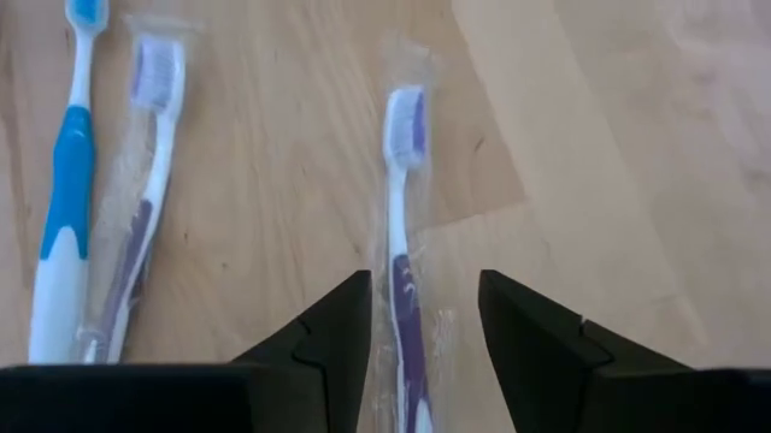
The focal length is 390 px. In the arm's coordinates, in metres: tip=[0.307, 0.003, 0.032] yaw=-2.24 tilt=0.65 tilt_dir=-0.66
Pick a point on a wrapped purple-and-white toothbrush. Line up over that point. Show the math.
Wrapped purple-and-white toothbrush: at (398, 206)
Going straight down, the gripper lands at: (415, 295)
Error right in the image: about -0.007 m
Error up in the image: about 0.034 m
Image right, in the arm's axes = (cos(yaw), sin(yaw)) = (cos(-2.24), sin(-2.24)) = (-0.620, -0.784)
Image up, in the arm's axes = (-sin(yaw), cos(yaw)) = (0.784, -0.620)
Move = error right * image right + error up * image up = -0.007 * (-0.620, -0.784) + 0.034 * (0.784, -0.620) = (0.031, -0.016) m
Target = tip + move = (0.307, 0.003) + (0.031, -0.016) = (0.338, -0.013) m
Length of the move = sqrt(0.031^2 + (-0.016)^2) = 0.035 m
Already lined up (within 0.02 m)? 0.035 >= 0.02, so no
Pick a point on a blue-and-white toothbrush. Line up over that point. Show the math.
Blue-and-white toothbrush: at (66, 206)
Going straight down, the gripper lands at: (415, 295)
Error right in the image: about -0.130 m
Error up in the image: about 0.030 m
Image right, in the arm's axes = (cos(yaw), sin(yaw)) = (cos(-2.24), sin(-2.24)) = (-0.620, -0.784)
Image up, in the arm's axes = (-sin(yaw), cos(yaw)) = (0.784, -0.620)
Move = error right * image right + error up * image up = -0.130 * (-0.620, -0.784) + 0.030 * (0.784, -0.620) = (0.104, 0.083) m
Target = tip + move = (0.307, 0.003) + (0.104, 0.083) = (0.411, 0.086) m
Length of the move = sqrt(0.104^2 + 0.083^2) = 0.133 m
Already lined up (within 0.02 m)? 0.133 >= 0.02, so no
